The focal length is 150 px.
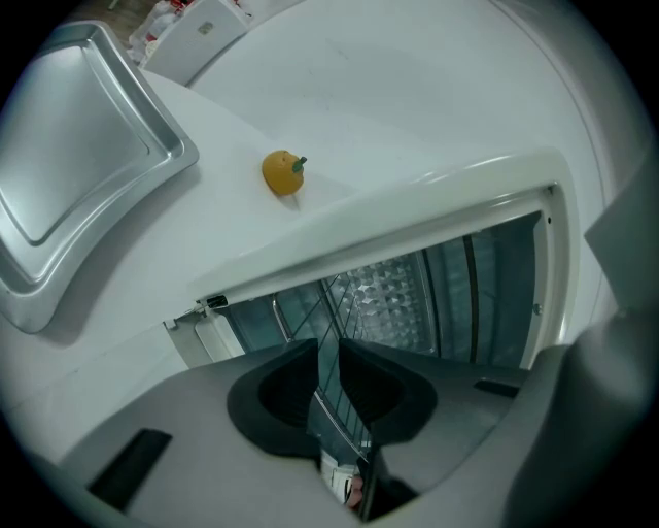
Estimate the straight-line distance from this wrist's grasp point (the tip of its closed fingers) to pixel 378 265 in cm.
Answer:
21.6

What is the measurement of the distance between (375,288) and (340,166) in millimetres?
305

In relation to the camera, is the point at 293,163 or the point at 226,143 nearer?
the point at 226,143

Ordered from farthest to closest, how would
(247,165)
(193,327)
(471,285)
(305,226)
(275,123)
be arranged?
(275,123) → (247,165) → (471,285) → (193,327) → (305,226)

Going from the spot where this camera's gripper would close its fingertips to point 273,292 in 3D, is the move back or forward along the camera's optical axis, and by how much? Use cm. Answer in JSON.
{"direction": "back", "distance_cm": 3.0}

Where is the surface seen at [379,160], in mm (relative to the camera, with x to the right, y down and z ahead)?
(125, -251, 328)

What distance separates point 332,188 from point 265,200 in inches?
7.05

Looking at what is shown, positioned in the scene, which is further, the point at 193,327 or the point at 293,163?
the point at 293,163

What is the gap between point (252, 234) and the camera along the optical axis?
21.7 centimetres

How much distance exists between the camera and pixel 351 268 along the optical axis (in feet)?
0.217

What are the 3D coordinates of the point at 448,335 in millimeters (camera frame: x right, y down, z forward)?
(237, 141, 245)

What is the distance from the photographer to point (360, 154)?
33.4cm

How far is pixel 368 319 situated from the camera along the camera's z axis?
0.334 metres

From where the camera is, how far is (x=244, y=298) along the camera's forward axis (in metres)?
0.087

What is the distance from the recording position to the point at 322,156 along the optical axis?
1.167 feet

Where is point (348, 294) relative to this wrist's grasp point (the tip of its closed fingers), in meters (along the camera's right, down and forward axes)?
(0.036, 0.012, 0.218)

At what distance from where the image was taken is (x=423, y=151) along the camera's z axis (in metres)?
0.294

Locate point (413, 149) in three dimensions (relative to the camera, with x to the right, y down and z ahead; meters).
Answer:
(0.208, -0.279, 0.300)

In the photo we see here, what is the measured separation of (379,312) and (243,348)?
282 mm

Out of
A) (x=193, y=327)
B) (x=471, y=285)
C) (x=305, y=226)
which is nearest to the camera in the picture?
(x=305, y=226)

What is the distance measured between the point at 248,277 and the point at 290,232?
0.110 ft

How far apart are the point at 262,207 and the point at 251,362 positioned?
253 mm

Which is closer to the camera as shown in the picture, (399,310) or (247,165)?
(247,165)

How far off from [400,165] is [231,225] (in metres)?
0.379

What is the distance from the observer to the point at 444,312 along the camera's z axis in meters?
0.235

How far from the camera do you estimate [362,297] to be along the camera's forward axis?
324mm

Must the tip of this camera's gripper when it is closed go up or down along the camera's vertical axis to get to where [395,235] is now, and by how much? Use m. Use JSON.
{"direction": "up", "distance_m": 0.064}
